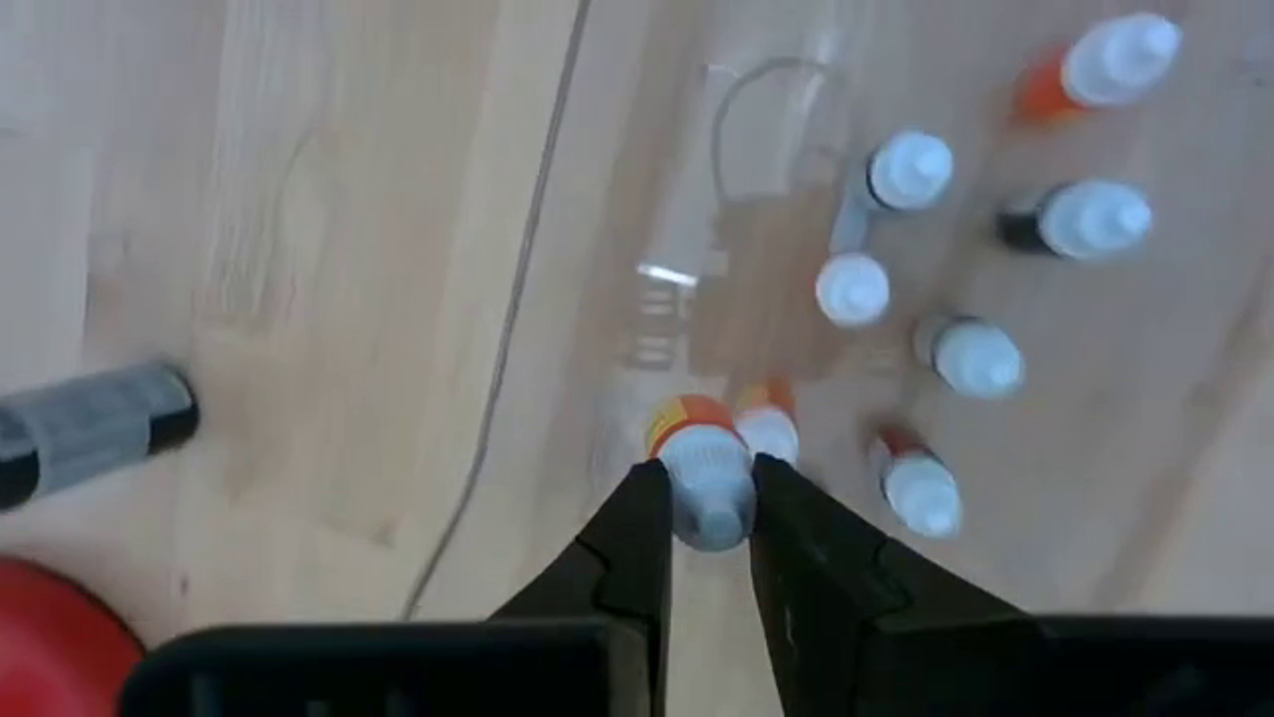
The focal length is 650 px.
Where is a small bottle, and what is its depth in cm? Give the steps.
Position in the image: (1081, 222)
Edges: (1074, 184), (1074, 259)
Size in pixels = 259 − 184 = 75 px
Physical size ≈ 1.7 cm
Distance from the camera = focal length × physical size / size in pixels = 650 × 1.7 / 75 = 14.7 cm
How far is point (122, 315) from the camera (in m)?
0.243
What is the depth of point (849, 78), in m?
0.180
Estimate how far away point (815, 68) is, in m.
0.181
